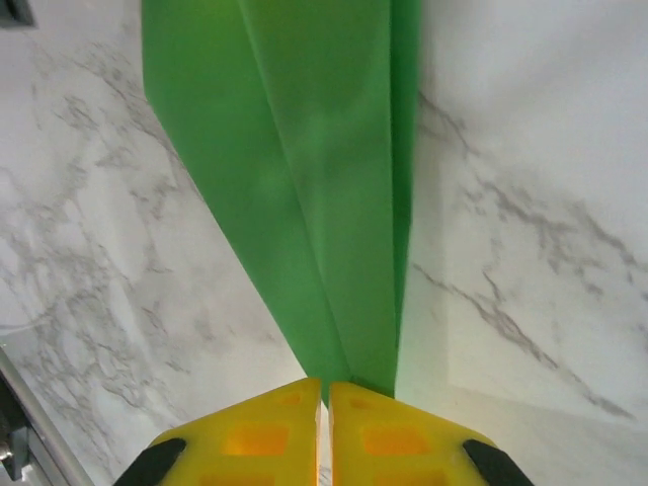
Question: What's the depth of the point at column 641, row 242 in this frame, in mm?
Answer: 65 mm

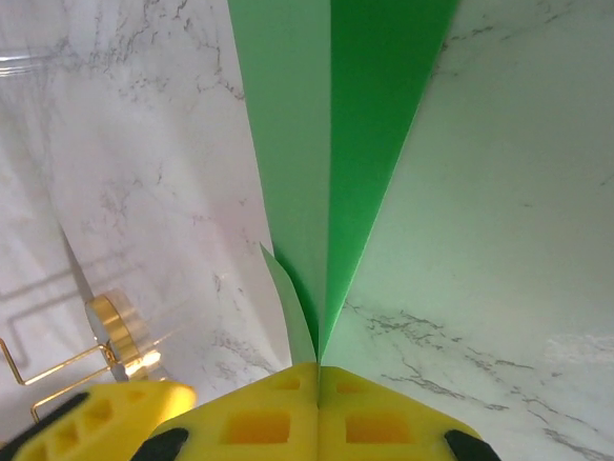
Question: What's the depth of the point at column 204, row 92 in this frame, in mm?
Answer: 173 mm

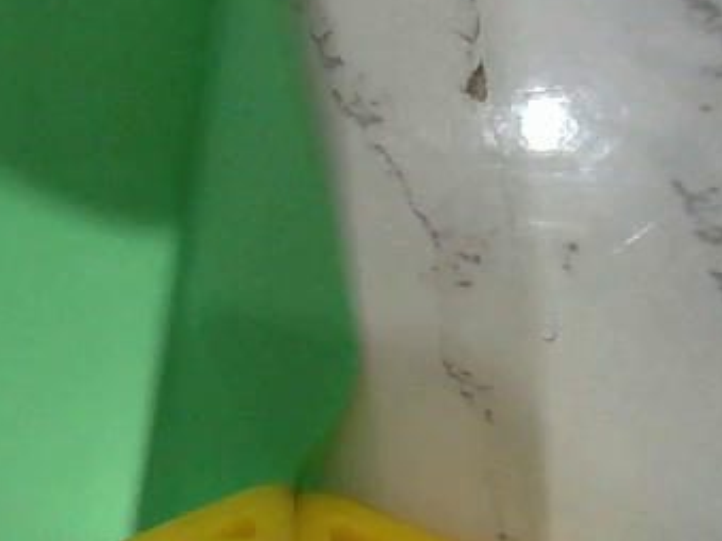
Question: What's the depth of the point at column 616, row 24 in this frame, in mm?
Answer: 65 mm

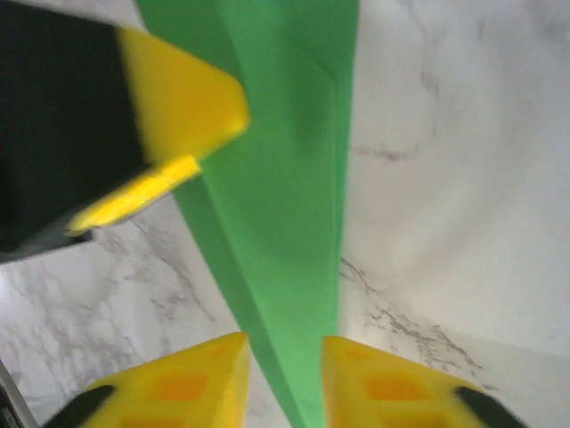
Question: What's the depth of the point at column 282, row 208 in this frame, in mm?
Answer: 126 mm

